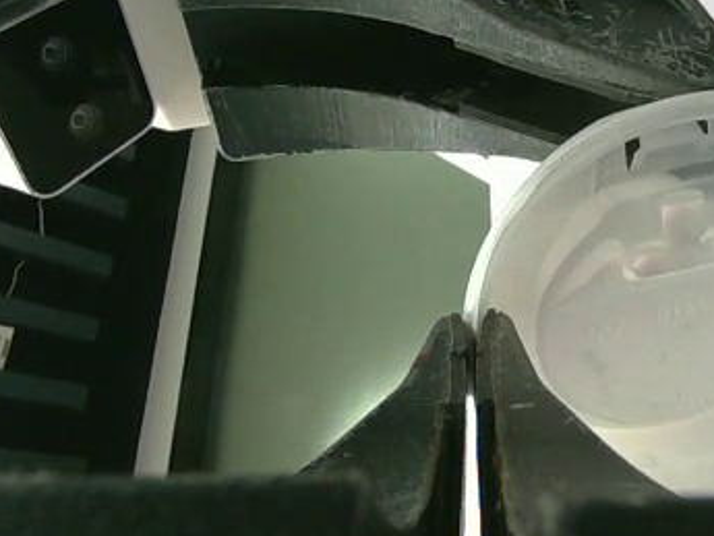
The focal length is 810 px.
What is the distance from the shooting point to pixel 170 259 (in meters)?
3.028

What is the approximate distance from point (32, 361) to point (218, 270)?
2.172 ft

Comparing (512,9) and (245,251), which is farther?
(245,251)

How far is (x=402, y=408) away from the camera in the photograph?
0.325 feet

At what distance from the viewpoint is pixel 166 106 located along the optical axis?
0.711 ft

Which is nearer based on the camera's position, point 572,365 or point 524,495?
point 524,495

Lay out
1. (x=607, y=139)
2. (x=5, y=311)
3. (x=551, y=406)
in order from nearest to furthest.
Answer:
(x=551, y=406) < (x=607, y=139) < (x=5, y=311)

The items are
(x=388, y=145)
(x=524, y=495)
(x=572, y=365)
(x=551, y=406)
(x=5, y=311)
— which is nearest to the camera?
(x=524, y=495)

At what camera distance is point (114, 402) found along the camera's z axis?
115.55 inches

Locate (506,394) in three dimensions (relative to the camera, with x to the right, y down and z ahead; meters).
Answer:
(0.019, 0.016, 0.102)

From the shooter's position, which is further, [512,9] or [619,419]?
[619,419]

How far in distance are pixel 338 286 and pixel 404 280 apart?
11.72 inches

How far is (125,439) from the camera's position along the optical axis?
2.899m

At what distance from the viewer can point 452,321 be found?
0.139m

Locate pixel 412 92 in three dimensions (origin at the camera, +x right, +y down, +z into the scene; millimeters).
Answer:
(13, -39, 178)

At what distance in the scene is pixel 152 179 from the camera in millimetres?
3094

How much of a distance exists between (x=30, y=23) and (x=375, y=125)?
0.263 ft

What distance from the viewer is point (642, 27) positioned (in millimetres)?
139

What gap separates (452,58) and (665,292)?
7.0 centimetres

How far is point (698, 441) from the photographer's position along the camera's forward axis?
17.2cm

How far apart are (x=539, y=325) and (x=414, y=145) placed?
0.052 metres

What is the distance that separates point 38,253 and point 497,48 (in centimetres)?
286.5

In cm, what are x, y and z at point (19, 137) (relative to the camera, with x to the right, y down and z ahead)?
(-7.6, -3.0, 19.8)
